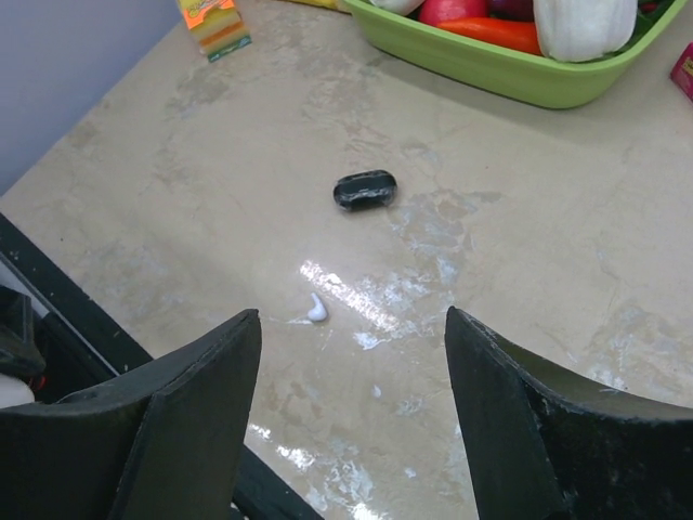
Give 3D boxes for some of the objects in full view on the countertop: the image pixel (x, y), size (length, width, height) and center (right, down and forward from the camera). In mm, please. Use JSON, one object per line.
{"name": "black glossy object", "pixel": [367, 190], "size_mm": [64, 34, 25], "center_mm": [20, -70, 448]}

